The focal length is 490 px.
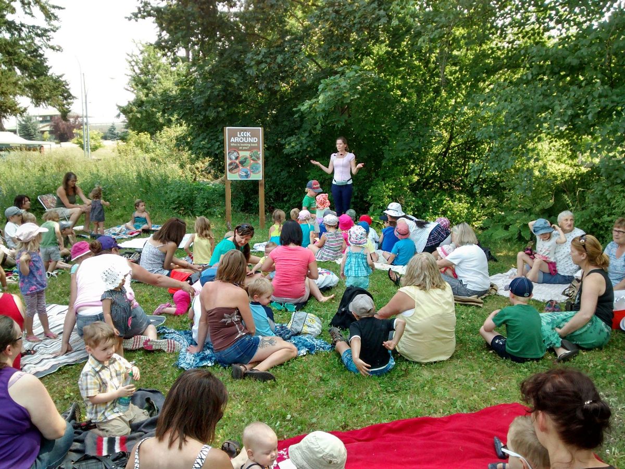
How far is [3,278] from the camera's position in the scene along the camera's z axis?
5.31 meters

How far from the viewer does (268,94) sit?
1291 centimetres

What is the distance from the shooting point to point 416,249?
8.62 metres

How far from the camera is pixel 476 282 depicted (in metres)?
6.82

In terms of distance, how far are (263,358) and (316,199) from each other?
554 cm

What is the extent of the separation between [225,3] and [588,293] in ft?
35.4

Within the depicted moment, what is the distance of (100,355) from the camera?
3.61 metres

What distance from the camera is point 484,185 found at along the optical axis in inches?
506

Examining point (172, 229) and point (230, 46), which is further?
point (230, 46)

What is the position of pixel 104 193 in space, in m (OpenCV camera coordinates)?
(-5.88, -1.17, 13.81)

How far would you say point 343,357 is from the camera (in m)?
4.85

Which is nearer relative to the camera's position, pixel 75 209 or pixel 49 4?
pixel 75 209

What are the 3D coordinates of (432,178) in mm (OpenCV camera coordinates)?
(3256, -1518, 13258)

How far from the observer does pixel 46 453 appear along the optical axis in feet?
9.50

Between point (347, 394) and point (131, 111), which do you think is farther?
point (131, 111)

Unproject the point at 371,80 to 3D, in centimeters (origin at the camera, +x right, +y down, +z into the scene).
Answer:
(135, -351, 1116)

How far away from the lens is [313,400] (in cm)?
426

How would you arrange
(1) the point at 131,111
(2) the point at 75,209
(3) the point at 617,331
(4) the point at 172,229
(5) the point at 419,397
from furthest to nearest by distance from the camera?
1. (1) the point at 131,111
2. (2) the point at 75,209
3. (4) the point at 172,229
4. (3) the point at 617,331
5. (5) the point at 419,397

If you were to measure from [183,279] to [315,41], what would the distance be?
756 cm

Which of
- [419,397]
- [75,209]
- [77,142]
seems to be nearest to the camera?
[419,397]

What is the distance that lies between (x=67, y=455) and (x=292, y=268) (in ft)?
11.5

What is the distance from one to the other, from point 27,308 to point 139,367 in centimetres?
161

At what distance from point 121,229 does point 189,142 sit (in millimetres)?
3381
